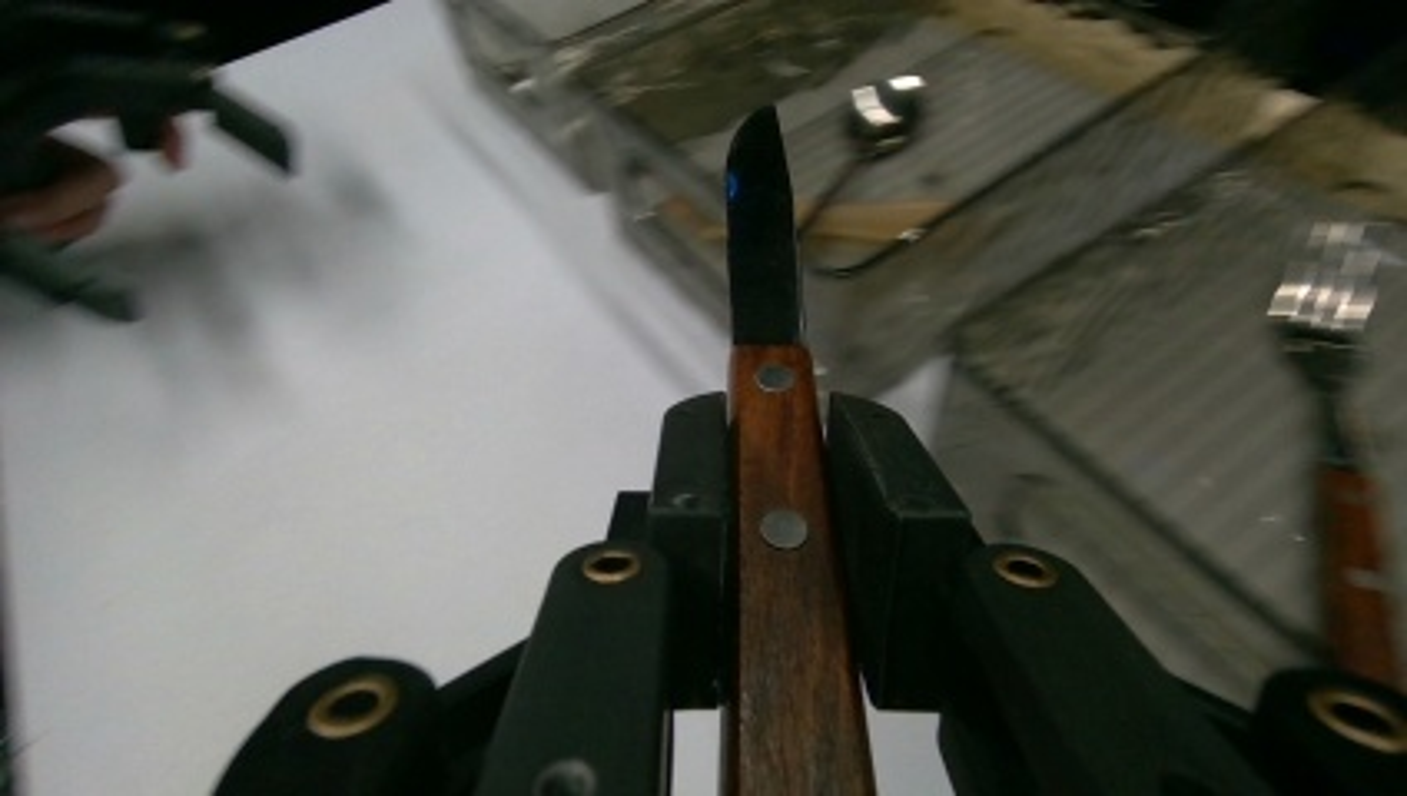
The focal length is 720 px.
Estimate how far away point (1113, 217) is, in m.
0.28
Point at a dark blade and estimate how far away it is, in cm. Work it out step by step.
Pixel: (761, 233)
Endpoints: (729, 228), (795, 224)
Size in pixels = √((795 − 729)² + (228 − 224)²) = 66 px
Physical size ≈ 1.2 cm
Distance from the camera = focal length × physical size / size in pixels = 720 × 1.2 / 66 = 13.1 cm
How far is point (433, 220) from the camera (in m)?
0.36
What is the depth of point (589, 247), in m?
0.33
